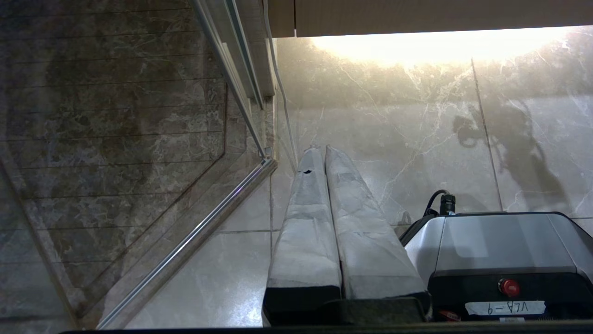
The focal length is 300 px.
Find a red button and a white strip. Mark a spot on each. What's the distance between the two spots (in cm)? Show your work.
Red button: at (509, 286), depth ≈ 44.4 cm
White strip: at (505, 308), depth ≈ 44.8 cm
Gap in the image plane ≈ 3.5 cm
Depth gap = 44.8 - 44.4 = 0.4 cm
Total distance = sqrt(gap in the image plane^2 + depth gap^2) = sqrt(3.5^2 + 0.4^2) = 3.5 cm
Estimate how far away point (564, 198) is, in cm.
72.0
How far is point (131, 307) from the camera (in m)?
0.628
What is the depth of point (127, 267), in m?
0.650
